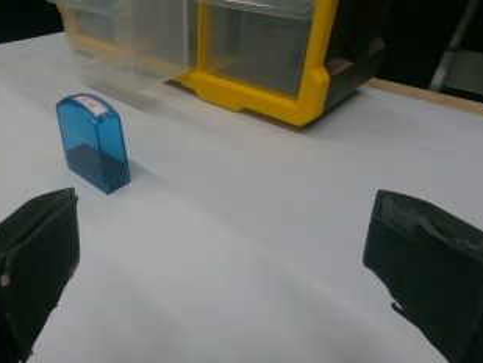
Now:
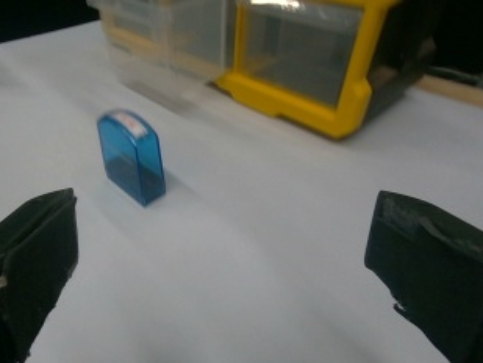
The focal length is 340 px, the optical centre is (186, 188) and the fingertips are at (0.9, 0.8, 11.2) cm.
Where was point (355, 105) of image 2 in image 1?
[315, 92]
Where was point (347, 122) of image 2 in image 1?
[309, 110]
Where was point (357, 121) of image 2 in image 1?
[318, 108]
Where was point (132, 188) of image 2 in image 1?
[95, 176]
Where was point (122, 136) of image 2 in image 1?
[83, 118]
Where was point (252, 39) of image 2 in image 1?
[214, 39]
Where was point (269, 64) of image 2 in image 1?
[232, 63]
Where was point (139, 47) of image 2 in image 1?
[104, 52]
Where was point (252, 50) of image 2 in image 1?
[215, 50]
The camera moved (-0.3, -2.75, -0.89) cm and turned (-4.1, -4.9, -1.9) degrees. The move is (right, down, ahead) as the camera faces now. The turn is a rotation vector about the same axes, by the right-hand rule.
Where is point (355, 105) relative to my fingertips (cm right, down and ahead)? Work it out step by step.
In image 1: (315, 92)
Lens distortion: small
Corrected for the turn = (315, 92) rotated by (4.1, 4.9, 1.9) degrees = (357, 66)
Shift in y = 66 - 105 = -39 px
Pixels from centre = 66 - 188 = -122 px
Depth = (focal length * move down - pixels from centre * move ahead) / shift = (340 * (-2.75) - (-122) * (-0.89)) / (-39) = (-935 - 108.58) / (-39) = -1043.58 / (-39) = 26.8 cm
Right of the camera ~ 13.5 cm
Down from the camera ~ -6.6 cm
From the fingertips = (right, down, depth) - fingertips = (13.5, -6.6, 26.8) - (0.9, 0.8, 11.2) = (12.6, -7.4, 15.6) cm
If I closed now, would that point be between the fingertips? no
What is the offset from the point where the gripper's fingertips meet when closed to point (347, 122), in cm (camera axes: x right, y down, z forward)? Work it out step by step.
In image 1: (309, 110)
Lens distortion: small
Corrected for the turn = (309, 110) rotated by (4.1, 4.9, 1.9) degrees = (349, 85)
Shift in y = 85 - 122 = -37 px
Pixels from centre = 85 - 188 = -103 px
Depth = (focal length * move down - pixels from centre * move ahead) / shift = (340 * (-2.75) - (-103) * (-0.89)) / (-37) = (-935 - 91.67) / (-37) = -1026.67 / (-37) = 27.7 cm
Right of the camera = (x - centre x) * depth / focal length = (347 - 186) * 27.7 / 340 = 13.1 cm
Down from the camera = (y - centre y) * depth / focal length = (122 - 188) * 27.7 / 340 = -5.4 cm
From the fingertips = (right, down, depth) - fingertips = (13.1, -5.4, 27.7) - (0.9, 0.8, 11.2) = (12.2, -6.2, 16.5) cm
If I closed now, would that point be between the fingertips? no
